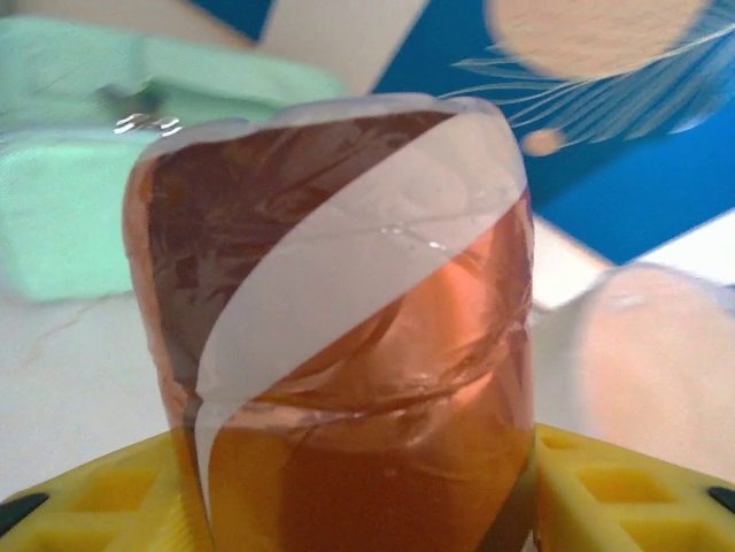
What's the distance to pixel [683, 361] from the camera position? Roughly is fine.

Approx. 0.37m

Quick one: depth of pixel [364, 63]? Roughly is fine.

Approx. 0.47m

How far back from the lens is pixel [230, 22]? Roughly is fine.

Approx. 0.46m

What is the Euclidean distance between pixel [230, 22] and pixel [683, 361]? Roughly is fine.

Approx. 0.53m

Range to pixel [678, 94]? Roughly is fine.

Approx. 0.42m

From the viewpoint of this shot, is pixel [695, 400] under 0.17m away?

No

How much distance separates the camera from pixel [99, 405]? Roughly is fine.

Approx. 0.38m

